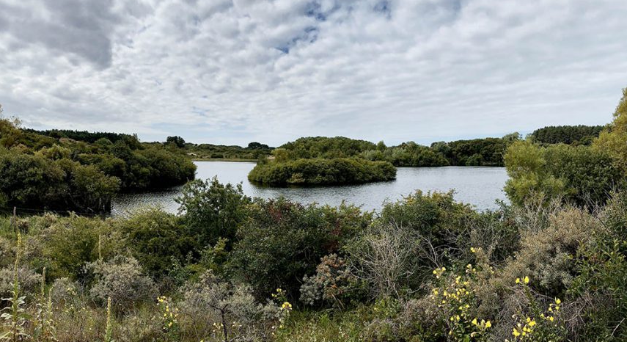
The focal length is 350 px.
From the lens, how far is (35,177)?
20027 mm

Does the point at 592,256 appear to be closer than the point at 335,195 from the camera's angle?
Yes

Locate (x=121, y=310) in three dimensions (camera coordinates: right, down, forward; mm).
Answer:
(-3449, 2511, 6107)

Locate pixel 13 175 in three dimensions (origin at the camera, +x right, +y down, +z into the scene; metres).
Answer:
(-17.42, 0.29, 19.69)

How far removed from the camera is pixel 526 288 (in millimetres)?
3675

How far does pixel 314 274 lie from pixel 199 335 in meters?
2.83

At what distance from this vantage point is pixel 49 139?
44049 millimetres

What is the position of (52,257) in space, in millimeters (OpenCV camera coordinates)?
(-6754, 2235, 8769)

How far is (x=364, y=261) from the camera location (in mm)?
6062

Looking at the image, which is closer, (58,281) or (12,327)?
(12,327)

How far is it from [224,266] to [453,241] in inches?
192

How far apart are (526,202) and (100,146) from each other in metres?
51.0

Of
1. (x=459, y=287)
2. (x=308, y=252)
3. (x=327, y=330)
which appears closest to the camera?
(x=459, y=287)

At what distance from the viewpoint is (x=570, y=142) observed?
183ft

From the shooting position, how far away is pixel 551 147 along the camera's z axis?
26651 millimetres

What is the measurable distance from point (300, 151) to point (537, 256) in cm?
6168

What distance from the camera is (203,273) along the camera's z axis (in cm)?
725

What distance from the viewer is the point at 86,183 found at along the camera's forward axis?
75.0 feet

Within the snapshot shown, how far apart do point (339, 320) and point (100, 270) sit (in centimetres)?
439

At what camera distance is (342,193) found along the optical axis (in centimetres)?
3479

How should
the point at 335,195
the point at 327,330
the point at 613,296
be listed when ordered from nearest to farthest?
1. the point at 613,296
2. the point at 327,330
3. the point at 335,195

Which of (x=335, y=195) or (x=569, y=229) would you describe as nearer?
(x=569, y=229)

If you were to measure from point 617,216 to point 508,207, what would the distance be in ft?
13.0
